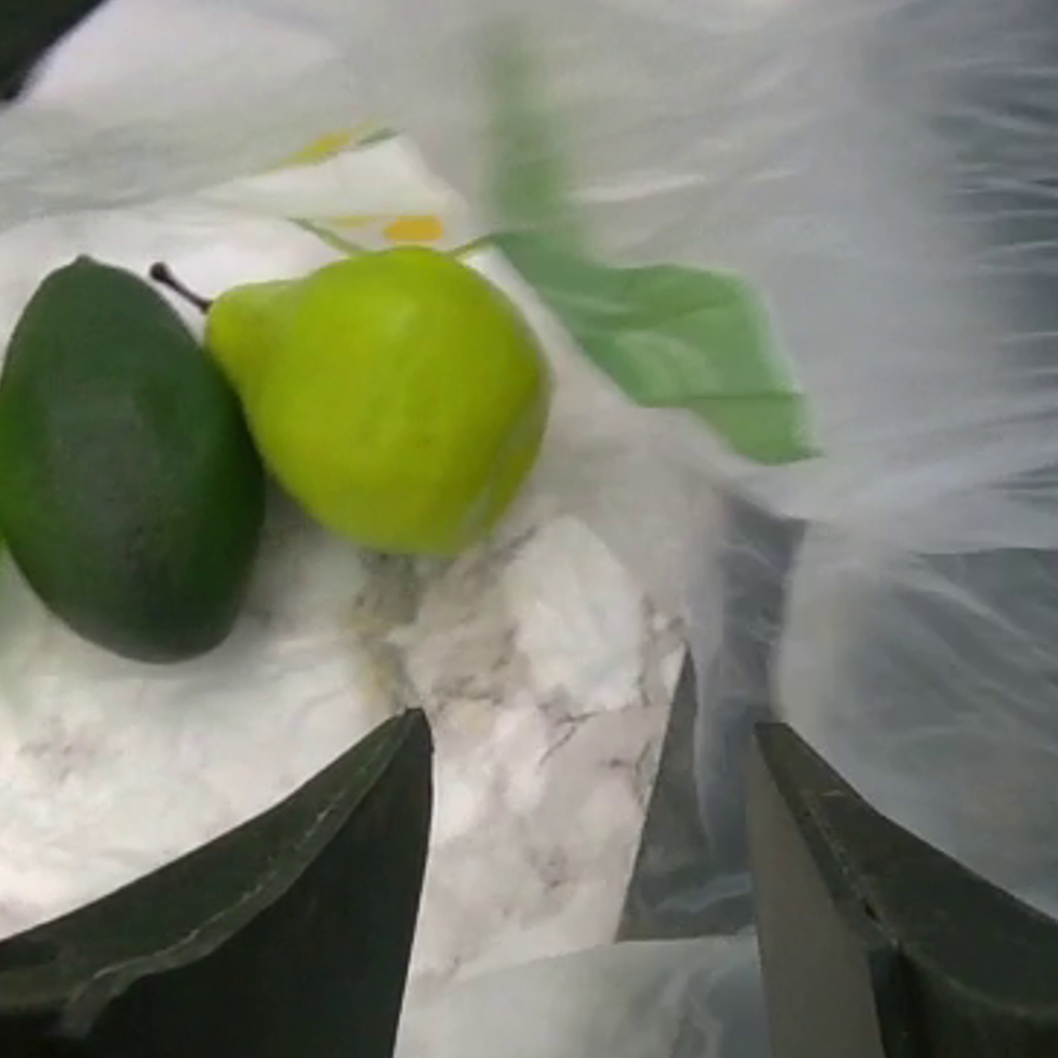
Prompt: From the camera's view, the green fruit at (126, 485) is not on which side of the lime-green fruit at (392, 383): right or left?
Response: Right

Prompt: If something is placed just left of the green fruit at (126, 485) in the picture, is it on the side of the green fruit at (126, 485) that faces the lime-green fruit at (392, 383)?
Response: No

